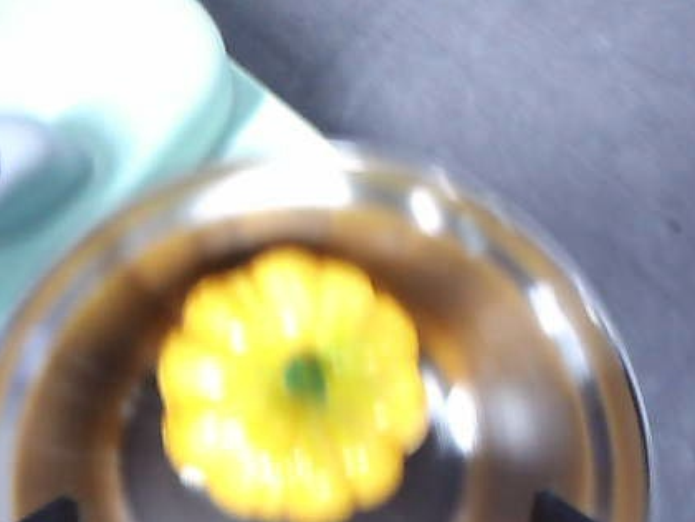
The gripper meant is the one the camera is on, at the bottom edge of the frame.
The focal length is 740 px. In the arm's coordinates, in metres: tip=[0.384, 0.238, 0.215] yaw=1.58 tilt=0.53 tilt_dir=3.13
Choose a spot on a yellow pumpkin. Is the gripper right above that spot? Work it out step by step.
Yellow pumpkin: pixel (295, 383)
Spot straight below the gripper: (300, 496)
Gap right in the image ≈ -0.002 m
Gap up in the image ≈ 0.030 m
Image right, in the arm's axes = (cos(yaw), sin(yaw)) = (cos(1.58), sin(1.58)) = (-0.009, 1.000)
Image up, in the arm's axes = (-sin(yaw), cos(yaw)) = (-1.000, -0.009)
Move = gap right × image right + gap up × image up = -0.002 × (-0.009, 1.000) + 0.030 × (-1.000, -0.009) = (-0.030, -0.002) m
Goal = tip + move = (0.384, 0.238) + (-0.030, -0.002) = (0.354, 0.236) m
Distance to move = √((-0.030)² + (-0.002)²) = 0.030 m
Lined up (within 0.02 m)? 0.030 ≥ 0.02, so no
